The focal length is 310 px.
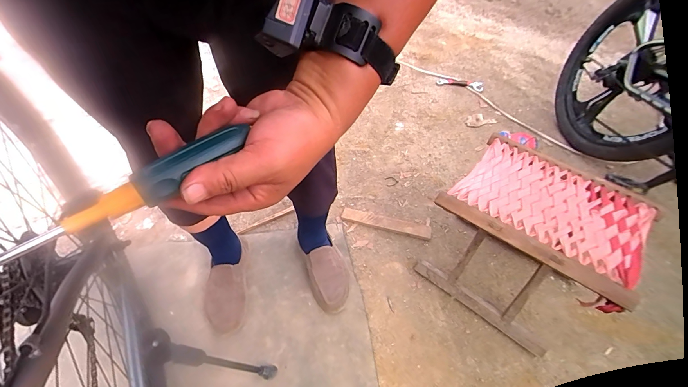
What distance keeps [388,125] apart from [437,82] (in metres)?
0.376

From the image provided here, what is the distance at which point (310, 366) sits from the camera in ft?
2.133

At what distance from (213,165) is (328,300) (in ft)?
1.858

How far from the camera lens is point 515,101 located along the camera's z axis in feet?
4.277

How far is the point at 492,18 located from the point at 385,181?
4.553 ft

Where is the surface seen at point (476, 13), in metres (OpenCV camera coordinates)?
(0.796, -1.080, 1.844)

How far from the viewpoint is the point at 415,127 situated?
113.9 cm

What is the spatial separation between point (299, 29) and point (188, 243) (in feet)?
2.558

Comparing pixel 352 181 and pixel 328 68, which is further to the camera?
pixel 352 181

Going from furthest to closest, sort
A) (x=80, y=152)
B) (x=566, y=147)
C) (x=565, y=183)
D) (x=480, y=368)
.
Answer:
(x=566, y=147), (x=80, y=152), (x=480, y=368), (x=565, y=183)

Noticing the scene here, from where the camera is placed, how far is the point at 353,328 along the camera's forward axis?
0.695 metres

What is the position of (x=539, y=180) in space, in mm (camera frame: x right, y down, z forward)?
(372, -24, 586)

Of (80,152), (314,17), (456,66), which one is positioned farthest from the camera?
(456,66)

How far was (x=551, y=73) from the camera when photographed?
133.5cm

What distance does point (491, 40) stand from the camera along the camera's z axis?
5.116 feet

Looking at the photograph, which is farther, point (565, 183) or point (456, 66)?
point (456, 66)

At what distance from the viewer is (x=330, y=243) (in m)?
0.786

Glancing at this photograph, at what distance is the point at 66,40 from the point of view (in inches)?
13.65

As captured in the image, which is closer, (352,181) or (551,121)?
(352,181)

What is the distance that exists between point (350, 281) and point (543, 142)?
2.677ft

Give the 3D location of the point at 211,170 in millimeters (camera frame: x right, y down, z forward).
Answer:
(-87, -15, 203)

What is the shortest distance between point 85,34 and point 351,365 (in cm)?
69.6

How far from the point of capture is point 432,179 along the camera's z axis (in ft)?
3.209
